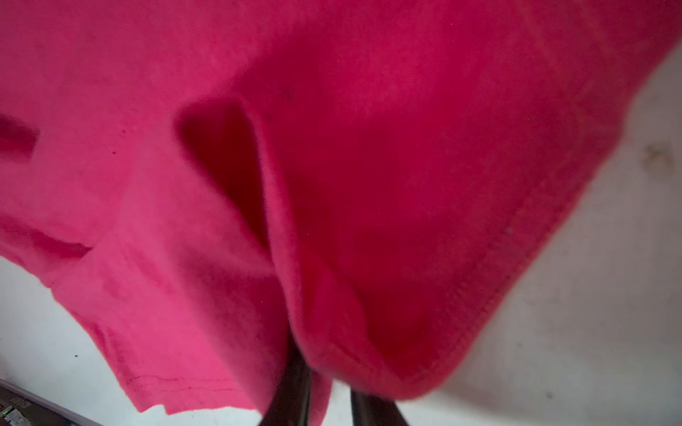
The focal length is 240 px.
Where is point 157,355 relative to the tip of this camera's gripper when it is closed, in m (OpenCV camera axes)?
(-0.105, 0.033, 0.054)

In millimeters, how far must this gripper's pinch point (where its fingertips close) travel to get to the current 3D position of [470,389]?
53

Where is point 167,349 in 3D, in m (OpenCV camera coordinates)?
(-0.095, 0.076, 0.141)

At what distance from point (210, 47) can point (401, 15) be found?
0.055 metres

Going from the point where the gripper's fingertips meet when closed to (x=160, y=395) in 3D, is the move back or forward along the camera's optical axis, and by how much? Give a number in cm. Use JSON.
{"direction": "forward", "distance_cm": 6.7}

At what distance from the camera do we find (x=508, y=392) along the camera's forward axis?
79 mm

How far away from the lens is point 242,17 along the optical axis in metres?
0.067

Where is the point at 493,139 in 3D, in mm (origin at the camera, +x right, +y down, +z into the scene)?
(41, -17, 60)

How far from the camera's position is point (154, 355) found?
0.491 ft

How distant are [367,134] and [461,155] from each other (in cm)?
2.6

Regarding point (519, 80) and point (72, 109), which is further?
point (72, 109)

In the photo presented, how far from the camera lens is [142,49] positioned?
83 millimetres

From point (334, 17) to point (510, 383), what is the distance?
11.7 cm

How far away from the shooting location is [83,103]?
0.105 m

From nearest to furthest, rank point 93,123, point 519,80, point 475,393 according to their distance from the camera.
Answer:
point 519,80 → point 475,393 → point 93,123

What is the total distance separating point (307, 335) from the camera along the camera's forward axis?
0.250ft

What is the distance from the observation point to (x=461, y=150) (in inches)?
2.48

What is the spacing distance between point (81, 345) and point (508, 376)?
293 mm

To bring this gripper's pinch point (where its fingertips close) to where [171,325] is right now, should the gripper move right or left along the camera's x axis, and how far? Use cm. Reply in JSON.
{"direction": "left", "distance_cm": 8.4}

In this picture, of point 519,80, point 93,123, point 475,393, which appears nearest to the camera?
point 519,80

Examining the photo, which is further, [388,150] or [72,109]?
[72,109]

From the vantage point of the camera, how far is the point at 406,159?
0.068m

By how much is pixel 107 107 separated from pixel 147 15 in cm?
4.5

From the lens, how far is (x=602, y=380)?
6.9 centimetres

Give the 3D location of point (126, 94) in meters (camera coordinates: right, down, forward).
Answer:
(-0.079, -0.043, 0.093)

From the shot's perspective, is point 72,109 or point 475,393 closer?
point 475,393
